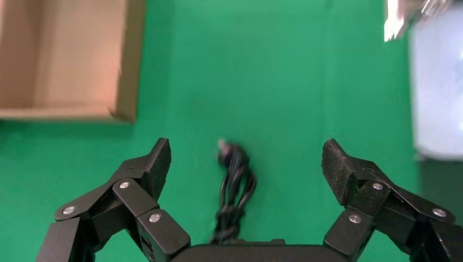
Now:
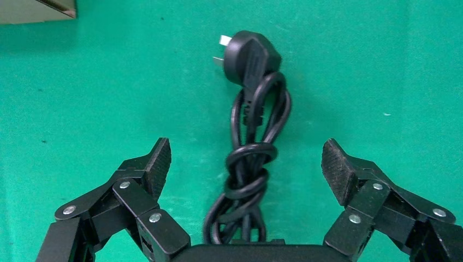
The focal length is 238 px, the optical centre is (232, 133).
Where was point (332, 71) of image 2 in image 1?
[290, 163]
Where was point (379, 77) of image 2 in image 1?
[318, 169]
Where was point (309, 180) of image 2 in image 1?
[275, 234]
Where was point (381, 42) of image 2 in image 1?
[319, 149]
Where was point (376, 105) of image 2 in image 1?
[317, 186]
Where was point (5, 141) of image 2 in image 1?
[79, 191]
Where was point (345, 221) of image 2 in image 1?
on the gripper
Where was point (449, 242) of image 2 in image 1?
on the gripper
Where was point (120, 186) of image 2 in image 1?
on the gripper
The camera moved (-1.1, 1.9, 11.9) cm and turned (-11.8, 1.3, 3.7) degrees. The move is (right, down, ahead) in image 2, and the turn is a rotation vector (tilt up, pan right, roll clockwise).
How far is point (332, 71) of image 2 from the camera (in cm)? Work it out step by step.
Match in image 1: (290, 163)
Lens distortion: small
With the camera's turn undone = (290, 163) rotated by (11.8, -1.3, -3.7) degrees = (284, 110)
Parallax in x = 284 − 332 = -48 px
Pixels from centre = 284 − 232 = 52 px
Depth = (focal length × move right − pixels from centre × move ahead) / parallax = (238 × (-1.1) − 52 × 11.9) / (-48) = (-261.8 − 618.8) / (-48) = -880.6 / (-48) = 18.3 cm
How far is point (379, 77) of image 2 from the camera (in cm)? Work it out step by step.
Match in image 1: (318, 169)
Lens distortion: small
With the camera's turn undone = (318, 169) rotated by (11.8, -1.3, -3.7) degrees = (312, 114)
Parallax in x = 312 − 379 = -67 px
Pixels from centre = 312 − 232 = 80 px
Depth = (focal length × move right − pixels from centre × move ahead) / parallax = (238 × (-1.1) − 80 × 11.9) / (-67) = (-261.8 − 952) / (-67) = -1213.8 / (-67) = 18.1 cm
